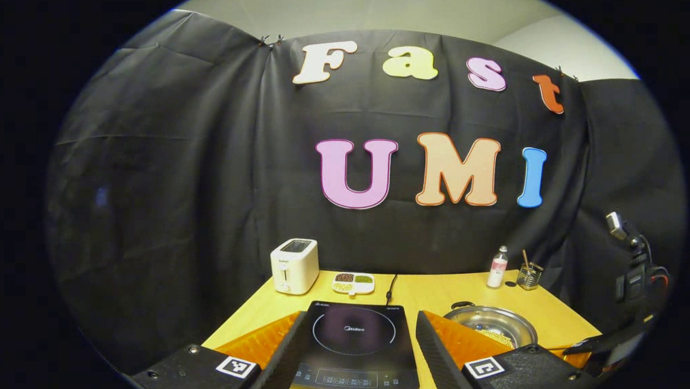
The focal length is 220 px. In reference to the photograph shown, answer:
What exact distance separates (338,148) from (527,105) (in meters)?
0.865

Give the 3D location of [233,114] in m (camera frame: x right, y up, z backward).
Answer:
(-0.455, 0.377, -0.746)

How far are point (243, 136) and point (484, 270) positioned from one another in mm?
1189

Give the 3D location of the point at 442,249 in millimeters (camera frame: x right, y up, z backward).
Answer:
(376, -233, -754)

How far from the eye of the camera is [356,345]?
1.135ft

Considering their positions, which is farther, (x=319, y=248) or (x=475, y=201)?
(x=319, y=248)

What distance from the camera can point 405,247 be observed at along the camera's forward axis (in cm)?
77.7

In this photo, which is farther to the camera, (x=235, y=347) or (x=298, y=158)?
(x=298, y=158)

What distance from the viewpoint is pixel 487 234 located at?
0.717 metres

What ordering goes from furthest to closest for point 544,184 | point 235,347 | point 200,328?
point 544,184 → point 200,328 → point 235,347

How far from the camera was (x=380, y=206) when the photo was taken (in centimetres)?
78.6

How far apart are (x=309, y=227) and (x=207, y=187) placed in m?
0.427

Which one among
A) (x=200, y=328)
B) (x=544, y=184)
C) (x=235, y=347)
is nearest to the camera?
(x=235, y=347)

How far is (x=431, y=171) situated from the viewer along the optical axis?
0.730m

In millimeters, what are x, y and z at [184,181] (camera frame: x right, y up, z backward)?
(-522, 67, -563)

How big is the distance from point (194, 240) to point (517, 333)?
3.291 ft

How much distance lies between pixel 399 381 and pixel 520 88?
1.234m

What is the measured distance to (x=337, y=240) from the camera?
32.22 inches

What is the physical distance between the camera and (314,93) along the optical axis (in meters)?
0.819

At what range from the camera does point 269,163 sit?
2.779 ft

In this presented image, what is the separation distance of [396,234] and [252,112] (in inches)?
32.87

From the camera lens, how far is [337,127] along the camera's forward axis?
799 millimetres

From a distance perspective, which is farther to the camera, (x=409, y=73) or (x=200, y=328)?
(x=409, y=73)
